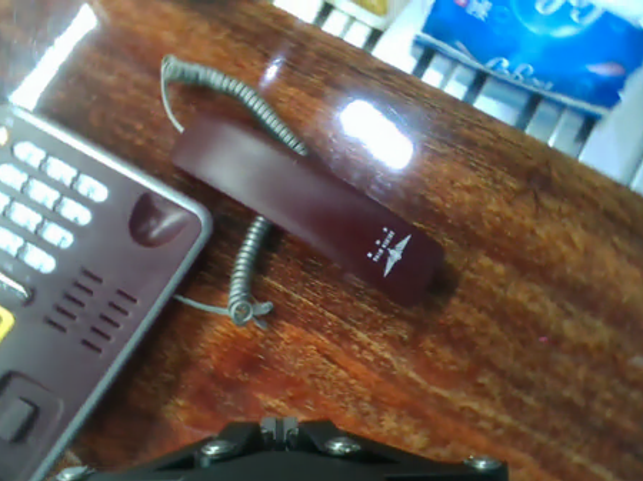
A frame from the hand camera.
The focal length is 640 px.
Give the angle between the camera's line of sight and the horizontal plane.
80 deg
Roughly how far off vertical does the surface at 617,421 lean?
90 deg
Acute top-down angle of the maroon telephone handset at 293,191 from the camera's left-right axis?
32 deg
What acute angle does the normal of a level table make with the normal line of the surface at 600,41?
16 deg
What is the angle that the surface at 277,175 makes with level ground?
3 deg
